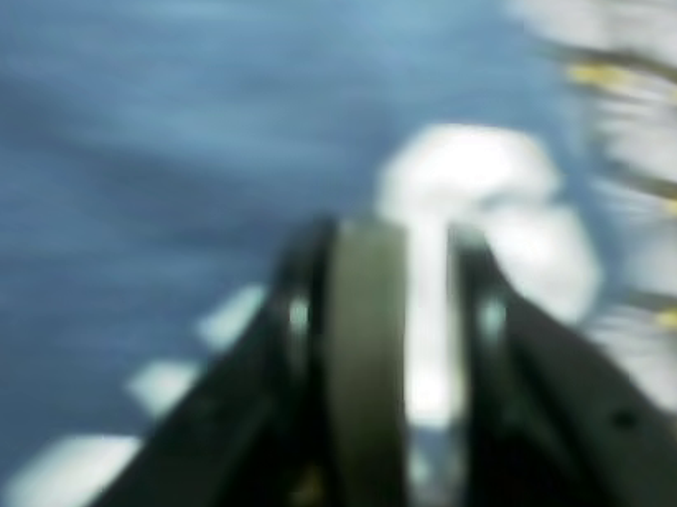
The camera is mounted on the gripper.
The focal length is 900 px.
<question>Depth of the spot at pixel (381, 450) from the viewer?
Options: 15 centimetres | 10 centimetres</question>
<answer>10 centimetres</answer>
<question>How far is it from the spot at pixel (381, 450) over to the spot at pixel (550, 372)?
Options: 2 centimetres | 1 centimetre</question>
<answer>2 centimetres</answer>
<question>distance camera the spot at pixel (646, 157)
Options: 20 centimetres | 5 centimetres | 13 centimetres | 8 centimetres</question>
<answer>20 centimetres</answer>
<question>Taking depth into account, what's the distance between the spot at pixel (616, 183) and the spot at pixel (602, 58) (cm)?</question>
<answer>3 centimetres</answer>
<question>When you look at this photo, can you tell me which of the two, the spot at pixel (616, 183) or the spot at pixel (33, 56), is positioned farther away from the camera that took it?
Options: the spot at pixel (33, 56) | the spot at pixel (616, 183)</question>
<answer>the spot at pixel (616, 183)</answer>
<question>What is the depth value of the spot at pixel (602, 58)?
Options: 10 centimetres | 5 centimetres | 20 centimetres</question>
<answer>20 centimetres</answer>
